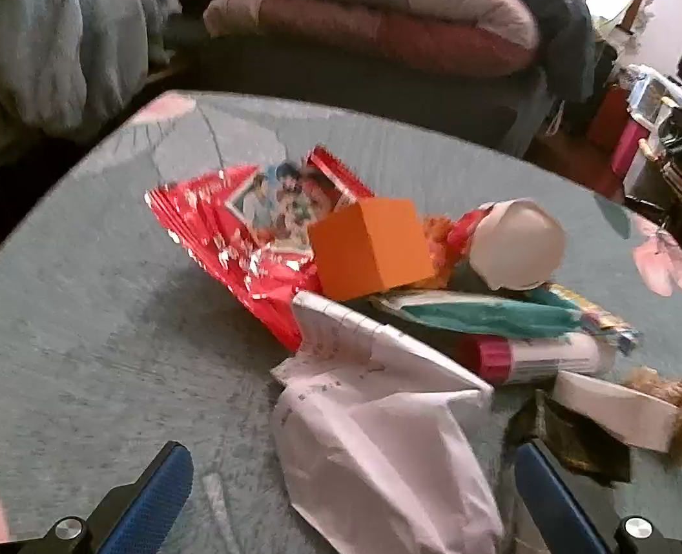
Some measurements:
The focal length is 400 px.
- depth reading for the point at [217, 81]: 65.3 centimetres
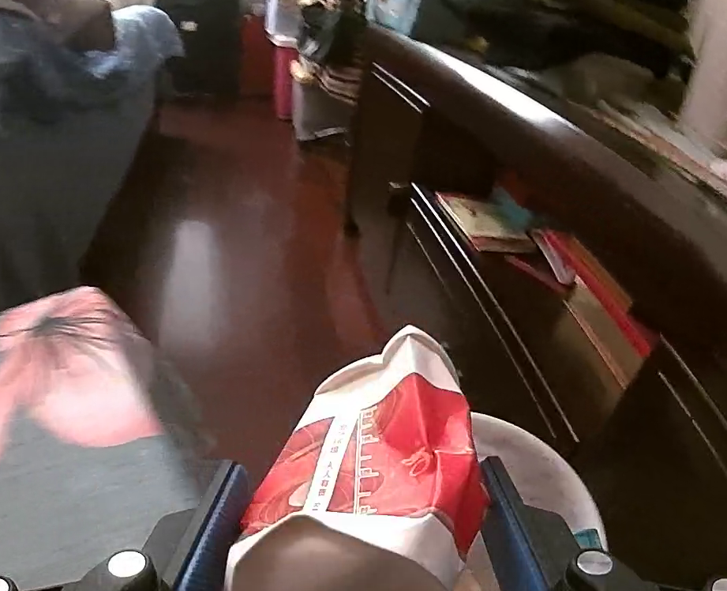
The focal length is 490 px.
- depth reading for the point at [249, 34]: 227.8 centimetres
